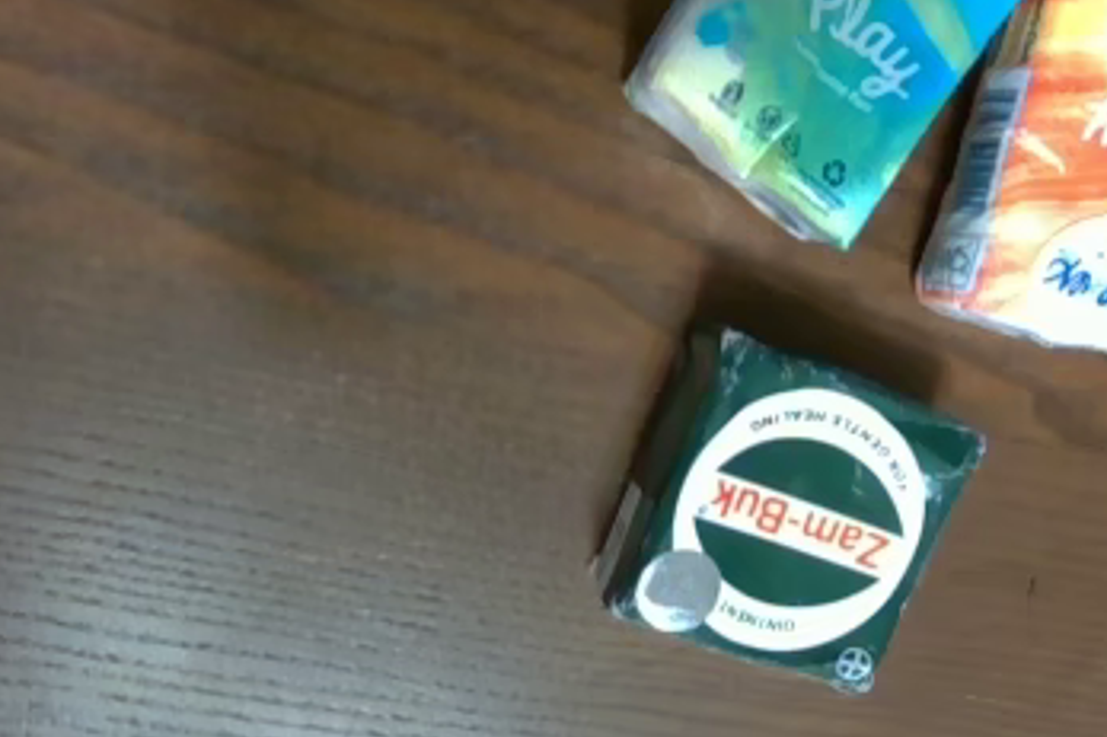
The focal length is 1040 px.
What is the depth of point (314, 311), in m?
0.204
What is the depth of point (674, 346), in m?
0.222
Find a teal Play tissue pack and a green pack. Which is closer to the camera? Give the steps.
Teal Play tissue pack: pixel (831, 27), depth ~ 18.1 cm
Green pack: pixel (802, 473), depth ~ 20.6 cm
Comparison: 18.1 < 20.6
Answer: teal Play tissue pack
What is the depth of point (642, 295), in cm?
21.8
